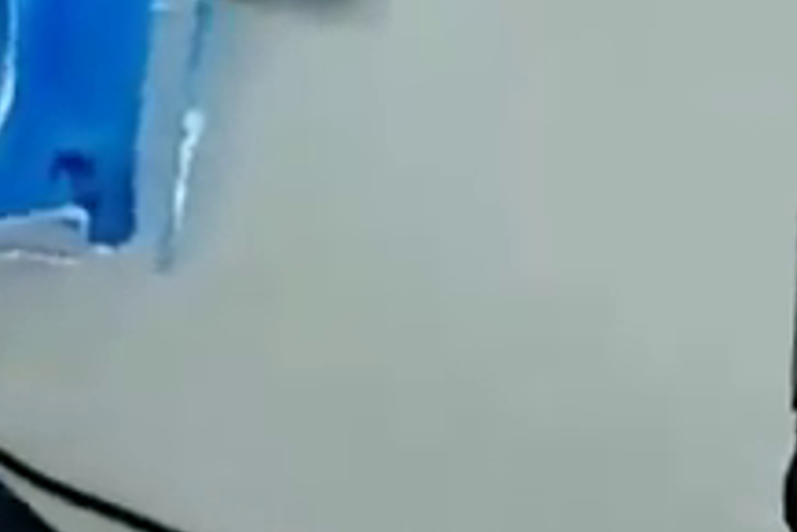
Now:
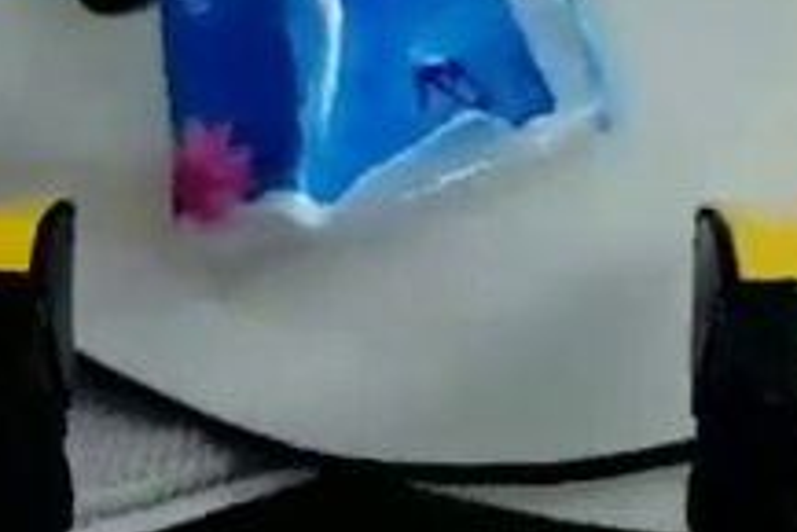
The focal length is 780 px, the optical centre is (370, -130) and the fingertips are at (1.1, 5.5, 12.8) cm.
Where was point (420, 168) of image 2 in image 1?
[20, 232]
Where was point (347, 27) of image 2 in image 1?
[16, 94]
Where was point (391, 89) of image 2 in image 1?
[34, 158]
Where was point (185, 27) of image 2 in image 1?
out of view
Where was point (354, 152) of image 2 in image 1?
out of view
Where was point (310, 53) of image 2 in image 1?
out of view
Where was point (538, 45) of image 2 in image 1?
[141, 185]
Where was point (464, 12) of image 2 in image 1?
[105, 130]
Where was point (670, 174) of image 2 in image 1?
[173, 335]
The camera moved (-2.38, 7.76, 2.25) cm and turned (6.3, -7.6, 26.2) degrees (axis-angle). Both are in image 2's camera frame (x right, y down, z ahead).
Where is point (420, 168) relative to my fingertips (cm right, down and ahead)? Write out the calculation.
Match in image 1: (20, 232)
Lens distortion: too large to triangulate
Depth ≈ 14.1 cm
Right of the camera ≈ 1.0 cm
Down from the camera ≈ 5.7 cm
Offset = (right, down, depth) − fingertips = (1.0, 5.7, 14.1) − (1.1, 5.5, 12.8) = (-0.1, 0.2, 1.3) cm
If I closed now, would that point be between the fingertips? maybe
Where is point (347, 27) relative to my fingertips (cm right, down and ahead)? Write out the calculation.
Match in image 1: (16, 94)
Lens distortion: too large to triangulate
Depth ≈ 16.6 cm
Right of the camera = (x − centre x) × depth / focal length = (347 − 370) × 16.6 / 780 = -0.5 cm
Down from the camera = (y − centre y) × depth / focal length = (27 − (-130)) × 16.6 / 780 = 3.3 cm
Offset = (right, down, depth) − fingertips = (-0.5, 3.3, 16.6) − (1.1, 5.5, 12.8) = (-1.6, -2.2, 3.8) cm
If I closed now, would that point be between the fingertips? no
